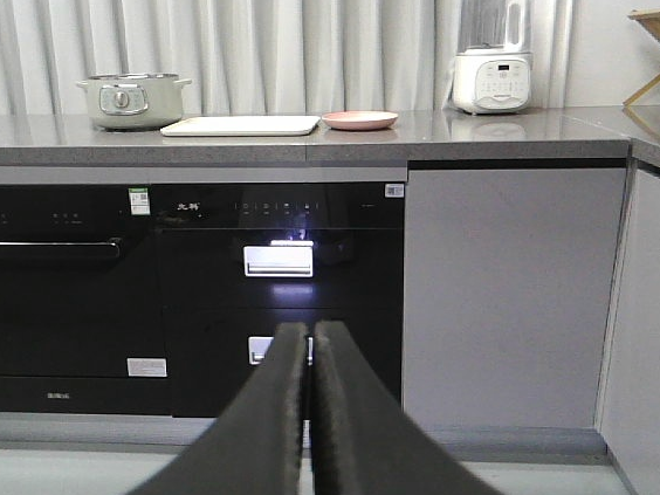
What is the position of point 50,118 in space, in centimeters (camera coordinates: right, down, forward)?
(-87.2, -40.3, 178.1)

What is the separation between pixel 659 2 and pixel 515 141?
880 mm

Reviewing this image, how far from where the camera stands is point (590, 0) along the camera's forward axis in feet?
5.638

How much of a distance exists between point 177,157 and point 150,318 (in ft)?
1.397

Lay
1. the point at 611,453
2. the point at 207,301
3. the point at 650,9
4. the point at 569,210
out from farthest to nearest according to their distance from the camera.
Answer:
the point at 650,9
the point at 611,453
the point at 207,301
the point at 569,210

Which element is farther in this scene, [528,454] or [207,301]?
[528,454]

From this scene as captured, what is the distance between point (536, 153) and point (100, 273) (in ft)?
3.439

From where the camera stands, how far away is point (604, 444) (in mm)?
1519

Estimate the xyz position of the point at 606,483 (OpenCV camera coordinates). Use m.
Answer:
(0.669, 0.572, 1.464)

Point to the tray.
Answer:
(239, 124)

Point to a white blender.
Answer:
[495,52]

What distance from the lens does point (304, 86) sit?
1.852 m

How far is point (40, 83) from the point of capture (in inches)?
74.94

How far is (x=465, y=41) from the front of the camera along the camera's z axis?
1.746m

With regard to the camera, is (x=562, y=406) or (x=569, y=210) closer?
(x=569, y=210)

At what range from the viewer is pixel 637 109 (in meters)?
1.683

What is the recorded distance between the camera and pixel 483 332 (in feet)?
4.649

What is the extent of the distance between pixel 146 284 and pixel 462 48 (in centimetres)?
115.1

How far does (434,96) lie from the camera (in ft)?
6.087

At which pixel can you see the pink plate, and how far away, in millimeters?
(359, 119), 1516 millimeters
